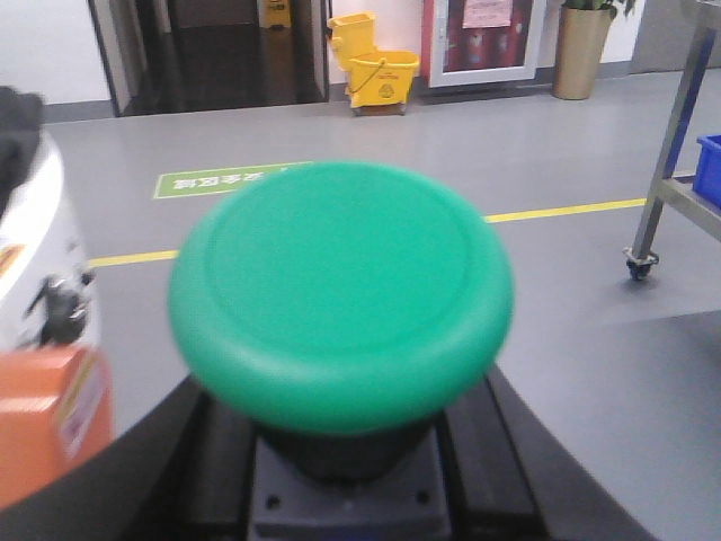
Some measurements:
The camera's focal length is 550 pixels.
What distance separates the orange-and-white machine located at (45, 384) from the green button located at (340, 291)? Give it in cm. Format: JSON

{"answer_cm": 50.6}

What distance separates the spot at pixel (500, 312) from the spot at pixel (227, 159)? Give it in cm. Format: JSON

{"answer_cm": 296.3}

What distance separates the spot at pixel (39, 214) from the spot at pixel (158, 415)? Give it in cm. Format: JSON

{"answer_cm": 72.0}

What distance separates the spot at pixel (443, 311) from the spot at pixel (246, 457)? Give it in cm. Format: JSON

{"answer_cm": 4.5}

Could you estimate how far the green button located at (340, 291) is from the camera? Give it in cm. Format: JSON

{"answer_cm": 7.3}

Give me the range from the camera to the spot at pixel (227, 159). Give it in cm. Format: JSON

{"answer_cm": 292.6}

